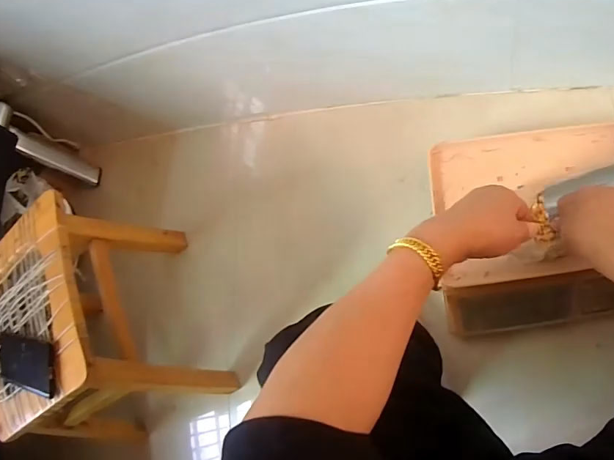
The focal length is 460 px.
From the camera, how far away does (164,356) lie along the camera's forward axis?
963 millimetres

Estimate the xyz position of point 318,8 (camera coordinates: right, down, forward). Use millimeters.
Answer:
(-2, -331, 637)

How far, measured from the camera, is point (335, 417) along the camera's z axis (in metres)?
0.26

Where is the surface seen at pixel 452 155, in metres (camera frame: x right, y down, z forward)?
(0.222, -0.116, 0.669)

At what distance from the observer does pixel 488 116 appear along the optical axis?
790mm

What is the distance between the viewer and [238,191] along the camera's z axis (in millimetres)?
976

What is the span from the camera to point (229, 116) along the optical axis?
3.245 feet

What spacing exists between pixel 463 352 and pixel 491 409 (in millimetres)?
113

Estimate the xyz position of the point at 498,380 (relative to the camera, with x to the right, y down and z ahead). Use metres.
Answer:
(0.296, 0.255, 0.668)

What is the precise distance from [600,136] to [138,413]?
1046 mm

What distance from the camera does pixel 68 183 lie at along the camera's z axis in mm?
1163

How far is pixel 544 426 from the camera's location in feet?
1.89

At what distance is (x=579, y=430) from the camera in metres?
0.54

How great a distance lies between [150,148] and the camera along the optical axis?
3.652 ft
